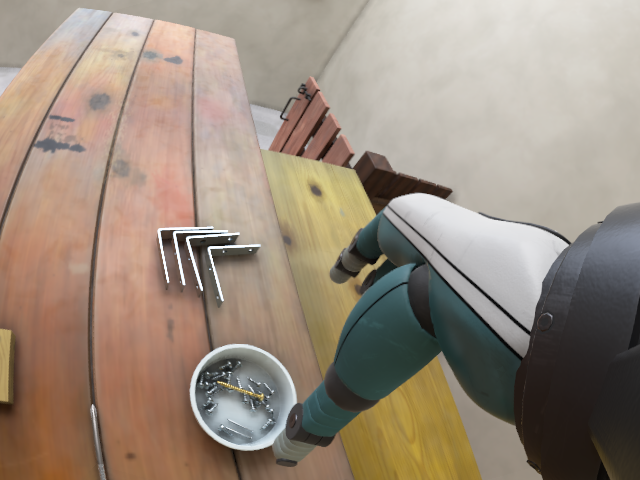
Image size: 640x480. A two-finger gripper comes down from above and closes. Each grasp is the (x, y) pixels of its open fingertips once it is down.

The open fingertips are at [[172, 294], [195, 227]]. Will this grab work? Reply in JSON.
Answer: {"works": true}

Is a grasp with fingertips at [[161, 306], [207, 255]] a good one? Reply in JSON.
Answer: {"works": false, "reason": "blocked"}

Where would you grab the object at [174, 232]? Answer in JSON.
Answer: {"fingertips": [[148, 254], [198, 257]]}

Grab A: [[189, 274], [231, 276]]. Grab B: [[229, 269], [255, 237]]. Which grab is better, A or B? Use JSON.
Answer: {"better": "B", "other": "blocked"}

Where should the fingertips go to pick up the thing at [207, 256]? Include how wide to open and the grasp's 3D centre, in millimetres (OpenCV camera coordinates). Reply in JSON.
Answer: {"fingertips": [[197, 253], [221, 267]], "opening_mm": 30, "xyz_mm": [-119, 22, 341]}

